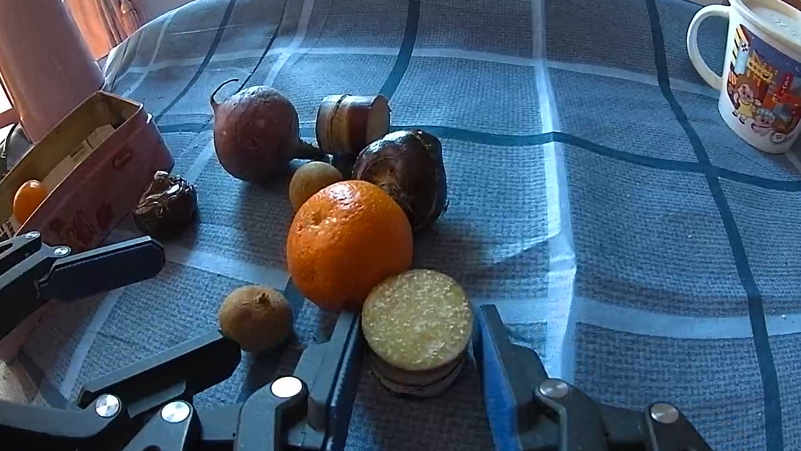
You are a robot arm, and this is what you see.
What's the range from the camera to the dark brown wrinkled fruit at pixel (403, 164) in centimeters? 15.1
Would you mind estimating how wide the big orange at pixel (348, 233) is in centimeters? 4.4
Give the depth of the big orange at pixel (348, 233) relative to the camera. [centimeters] 11.8
